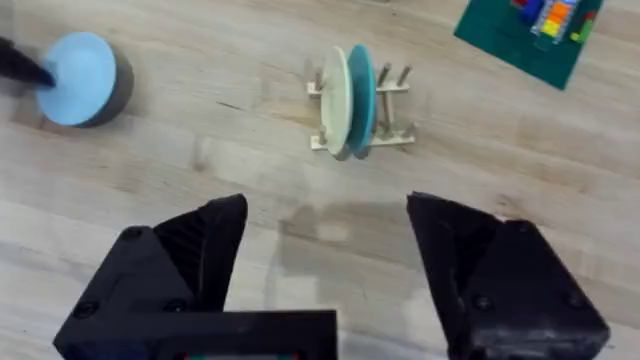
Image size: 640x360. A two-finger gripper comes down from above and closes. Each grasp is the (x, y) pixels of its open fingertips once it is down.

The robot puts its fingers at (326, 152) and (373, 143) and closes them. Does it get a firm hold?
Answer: No

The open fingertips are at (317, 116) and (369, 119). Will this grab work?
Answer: Yes

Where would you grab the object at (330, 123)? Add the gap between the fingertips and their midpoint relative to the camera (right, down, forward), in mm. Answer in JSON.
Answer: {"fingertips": [[316, 99], [369, 90]], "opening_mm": 54, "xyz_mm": [19, -81, 371]}

